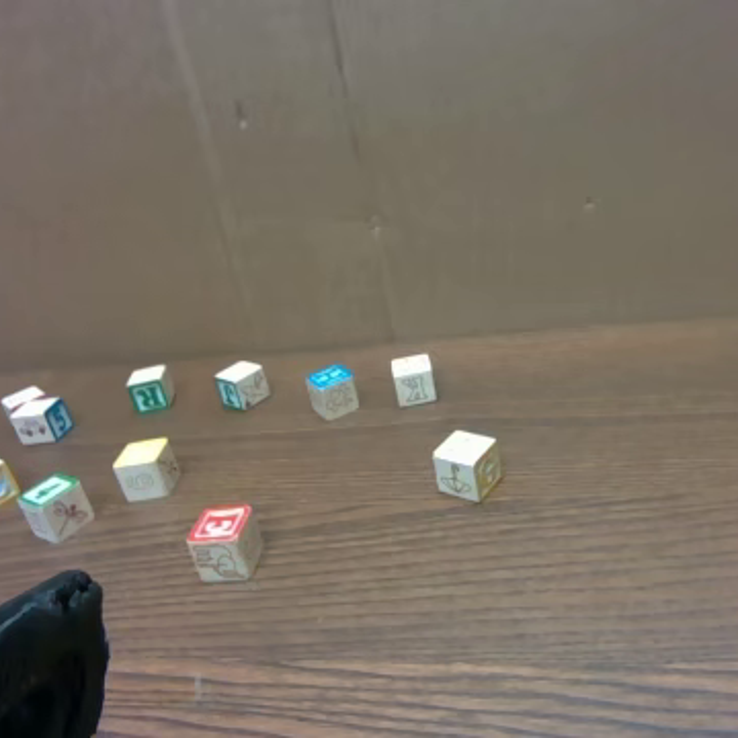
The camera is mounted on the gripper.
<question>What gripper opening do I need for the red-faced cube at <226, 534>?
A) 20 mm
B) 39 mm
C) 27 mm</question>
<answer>B)</answer>
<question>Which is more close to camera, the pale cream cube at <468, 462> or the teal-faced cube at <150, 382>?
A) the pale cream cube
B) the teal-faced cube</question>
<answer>A)</answer>
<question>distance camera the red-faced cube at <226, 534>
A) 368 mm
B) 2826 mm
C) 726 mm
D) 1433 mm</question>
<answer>A)</answer>
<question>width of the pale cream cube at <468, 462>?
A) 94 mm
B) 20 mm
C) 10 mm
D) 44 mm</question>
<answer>D)</answer>
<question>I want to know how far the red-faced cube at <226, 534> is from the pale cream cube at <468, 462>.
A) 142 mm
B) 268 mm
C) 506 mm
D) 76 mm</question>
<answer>A)</answer>
